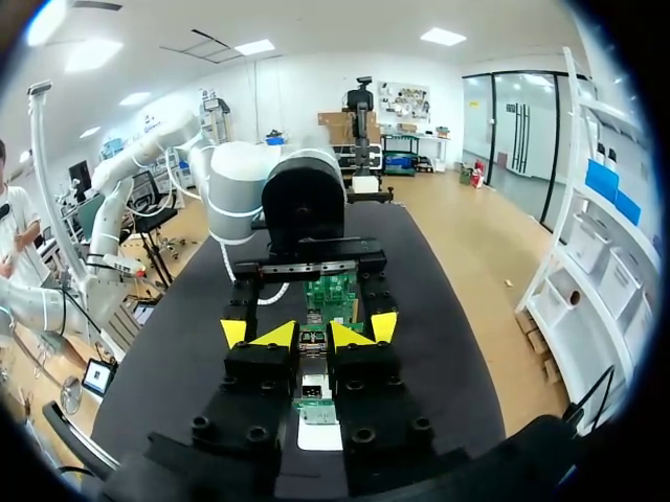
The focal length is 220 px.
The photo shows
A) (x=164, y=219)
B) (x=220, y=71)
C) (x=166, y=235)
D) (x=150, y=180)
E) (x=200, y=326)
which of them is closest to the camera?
(x=200, y=326)

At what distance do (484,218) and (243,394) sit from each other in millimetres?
2916

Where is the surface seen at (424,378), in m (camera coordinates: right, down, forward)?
(0.154, 0.201, 0.261)

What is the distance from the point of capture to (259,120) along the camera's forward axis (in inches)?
135.69

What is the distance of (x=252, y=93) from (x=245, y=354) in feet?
14.155

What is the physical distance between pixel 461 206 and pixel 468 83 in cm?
294.6

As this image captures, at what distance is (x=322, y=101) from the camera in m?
3.286

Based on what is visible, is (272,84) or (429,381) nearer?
(429,381)

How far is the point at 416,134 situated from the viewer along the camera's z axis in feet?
11.305

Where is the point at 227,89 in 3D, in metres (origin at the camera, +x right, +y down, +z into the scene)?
(-1.746, -2.887, 3.100)

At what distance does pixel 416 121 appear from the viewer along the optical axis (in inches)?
134.31

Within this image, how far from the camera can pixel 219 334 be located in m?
0.360

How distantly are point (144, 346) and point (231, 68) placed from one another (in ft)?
14.739

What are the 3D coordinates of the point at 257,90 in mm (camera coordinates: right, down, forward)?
(-1154, -2755, 3138)

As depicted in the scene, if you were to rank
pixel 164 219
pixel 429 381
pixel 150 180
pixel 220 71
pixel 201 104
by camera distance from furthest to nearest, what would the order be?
pixel 201 104 > pixel 220 71 > pixel 150 180 > pixel 164 219 > pixel 429 381

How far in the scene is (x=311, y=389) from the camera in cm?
14.1

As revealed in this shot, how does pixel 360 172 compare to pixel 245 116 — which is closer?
pixel 360 172

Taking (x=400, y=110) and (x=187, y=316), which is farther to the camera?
(x=400, y=110)

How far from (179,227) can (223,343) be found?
9.479 ft

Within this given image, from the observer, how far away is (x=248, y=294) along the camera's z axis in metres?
0.123

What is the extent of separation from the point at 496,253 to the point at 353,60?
370.2cm

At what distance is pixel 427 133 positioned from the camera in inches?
137.42

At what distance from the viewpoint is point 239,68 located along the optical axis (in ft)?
9.442
